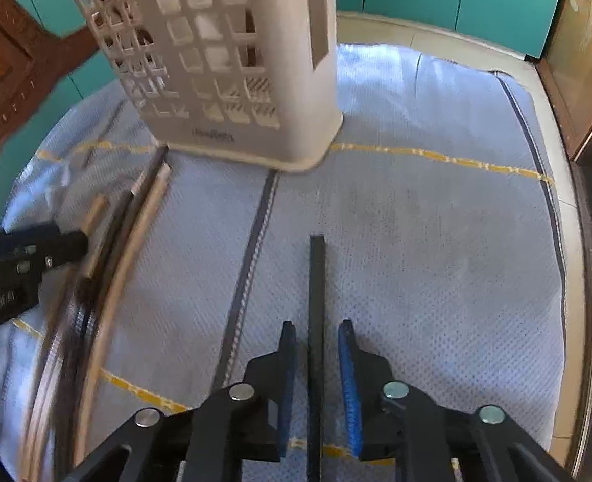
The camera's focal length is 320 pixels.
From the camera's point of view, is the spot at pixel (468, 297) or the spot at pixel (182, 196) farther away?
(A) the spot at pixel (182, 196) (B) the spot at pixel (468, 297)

A

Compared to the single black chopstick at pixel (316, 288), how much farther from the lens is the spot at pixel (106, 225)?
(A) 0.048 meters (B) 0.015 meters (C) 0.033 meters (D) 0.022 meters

C

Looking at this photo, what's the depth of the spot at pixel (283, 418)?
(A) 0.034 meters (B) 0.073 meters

B

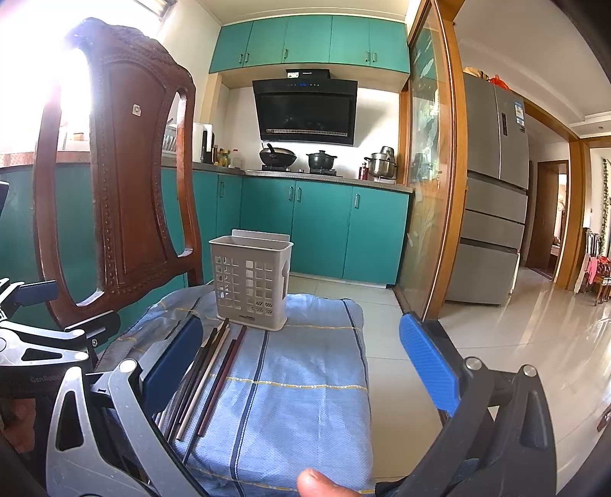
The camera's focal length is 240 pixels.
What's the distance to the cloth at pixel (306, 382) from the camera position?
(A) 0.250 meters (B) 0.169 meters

A

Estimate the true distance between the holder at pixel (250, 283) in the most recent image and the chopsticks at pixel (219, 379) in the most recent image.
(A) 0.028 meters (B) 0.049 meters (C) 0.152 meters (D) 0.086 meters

C

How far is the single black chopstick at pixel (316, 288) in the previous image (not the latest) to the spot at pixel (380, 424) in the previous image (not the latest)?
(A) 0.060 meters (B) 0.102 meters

A

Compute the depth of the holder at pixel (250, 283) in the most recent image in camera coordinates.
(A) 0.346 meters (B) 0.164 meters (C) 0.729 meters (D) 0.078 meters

A

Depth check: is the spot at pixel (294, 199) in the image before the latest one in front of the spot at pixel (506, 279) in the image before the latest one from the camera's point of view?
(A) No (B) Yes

A

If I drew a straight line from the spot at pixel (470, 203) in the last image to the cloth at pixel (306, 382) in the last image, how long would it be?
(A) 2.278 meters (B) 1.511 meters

B

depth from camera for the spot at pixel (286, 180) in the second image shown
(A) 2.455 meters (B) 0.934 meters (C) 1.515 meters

C

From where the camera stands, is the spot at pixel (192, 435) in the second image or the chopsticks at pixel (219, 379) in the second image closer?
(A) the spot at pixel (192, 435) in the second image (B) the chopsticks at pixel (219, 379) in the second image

A

